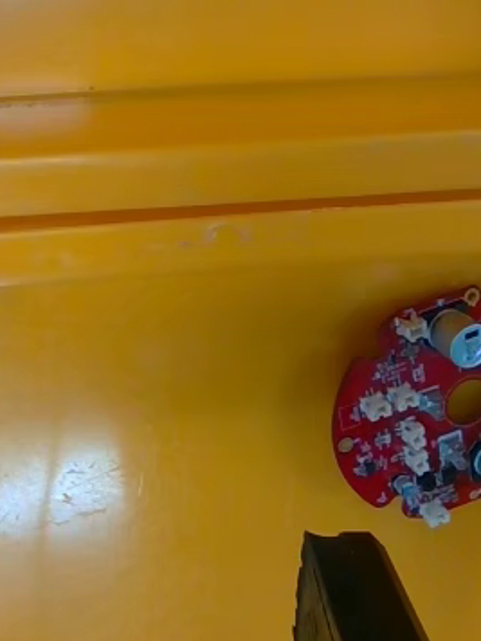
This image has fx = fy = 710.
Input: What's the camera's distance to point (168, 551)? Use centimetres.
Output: approximately 29.9 cm
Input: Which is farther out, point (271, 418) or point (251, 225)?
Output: point (271, 418)
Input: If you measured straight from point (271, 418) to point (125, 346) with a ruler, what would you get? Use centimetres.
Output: approximately 6.3 cm
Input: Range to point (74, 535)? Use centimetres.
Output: approximately 28.9 cm
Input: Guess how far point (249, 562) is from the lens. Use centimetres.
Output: approximately 30.8 cm
